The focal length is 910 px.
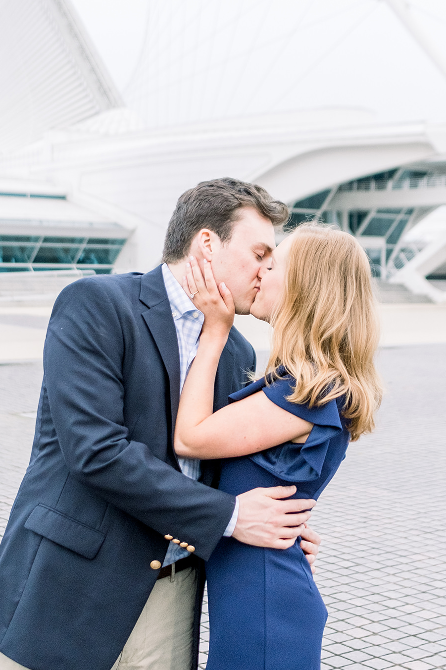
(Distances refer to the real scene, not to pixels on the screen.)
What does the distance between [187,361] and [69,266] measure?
43778 mm

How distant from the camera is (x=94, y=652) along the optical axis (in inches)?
76.9

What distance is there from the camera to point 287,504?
1.96 meters

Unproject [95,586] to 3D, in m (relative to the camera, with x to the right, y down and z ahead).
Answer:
(-0.27, 0.53, 1.94)

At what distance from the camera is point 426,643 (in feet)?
13.9

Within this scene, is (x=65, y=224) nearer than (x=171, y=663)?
No

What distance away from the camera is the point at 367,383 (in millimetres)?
2095

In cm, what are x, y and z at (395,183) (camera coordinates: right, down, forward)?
(846, -746, 4476)

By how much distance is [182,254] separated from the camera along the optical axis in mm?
2092

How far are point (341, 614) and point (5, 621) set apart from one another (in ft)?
9.53

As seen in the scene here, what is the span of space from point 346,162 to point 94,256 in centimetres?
1382

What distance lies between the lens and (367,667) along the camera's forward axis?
13.0 ft

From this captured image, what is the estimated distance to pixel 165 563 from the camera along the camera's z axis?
207cm

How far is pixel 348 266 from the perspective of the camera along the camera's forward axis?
204 centimetres

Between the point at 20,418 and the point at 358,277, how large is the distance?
8093 millimetres

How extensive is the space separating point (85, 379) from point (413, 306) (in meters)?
36.2

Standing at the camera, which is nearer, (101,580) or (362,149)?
(101,580)

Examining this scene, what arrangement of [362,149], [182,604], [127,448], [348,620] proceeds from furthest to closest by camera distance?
[362,149]
[348,620]
[182,604]
[127,448]

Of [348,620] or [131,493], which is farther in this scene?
[348,620]

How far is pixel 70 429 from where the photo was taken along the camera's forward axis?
184 cm

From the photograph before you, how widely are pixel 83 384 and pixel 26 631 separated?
536mm

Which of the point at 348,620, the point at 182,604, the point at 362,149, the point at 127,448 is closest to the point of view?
the point at 127,448

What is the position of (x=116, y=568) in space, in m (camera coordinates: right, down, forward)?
(-0.23, 0.49, 1.95)
